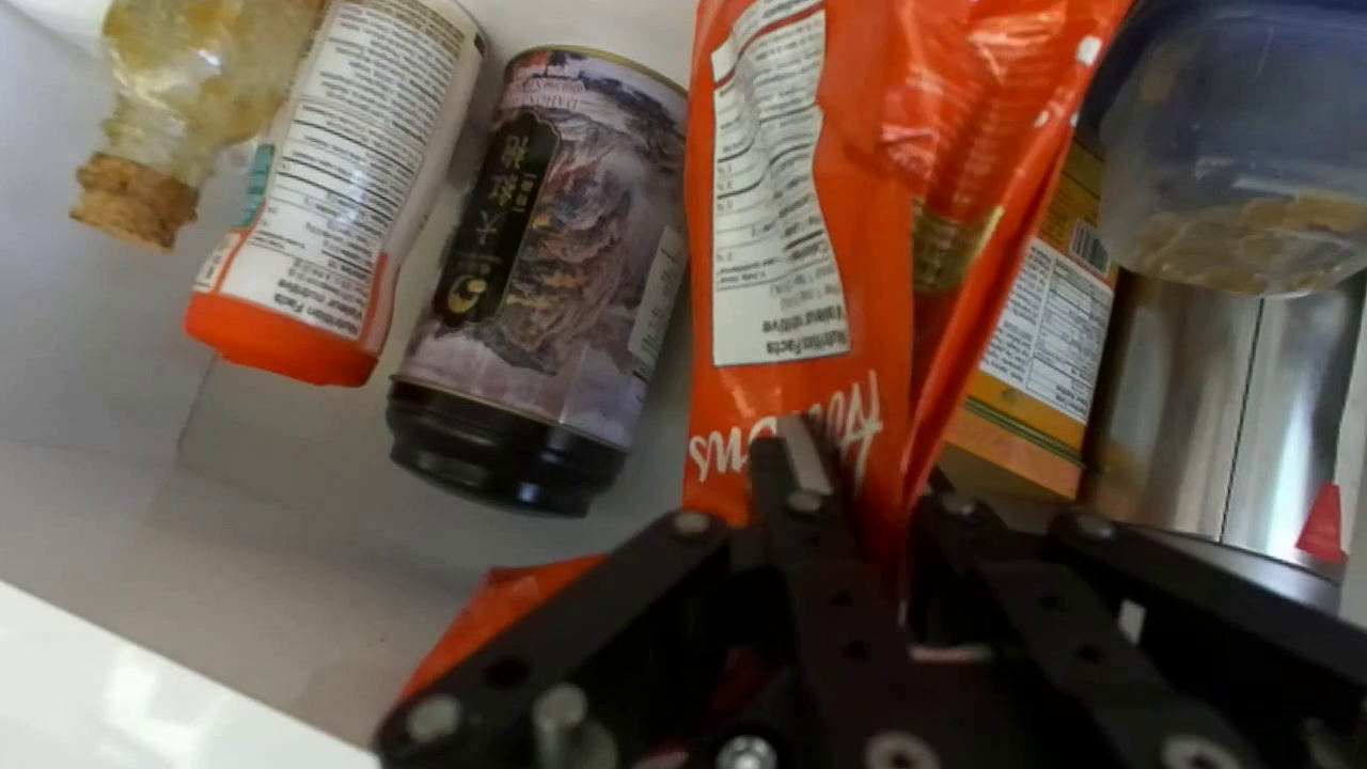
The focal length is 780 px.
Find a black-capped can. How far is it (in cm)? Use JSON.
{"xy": [538, 289], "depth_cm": 26.4}
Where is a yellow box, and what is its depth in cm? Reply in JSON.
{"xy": [1031, 354], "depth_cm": 22.9}
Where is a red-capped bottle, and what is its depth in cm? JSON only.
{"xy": [320, 182], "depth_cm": 24.4}
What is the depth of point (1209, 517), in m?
0.227
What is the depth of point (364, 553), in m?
0.315
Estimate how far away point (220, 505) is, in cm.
31.8
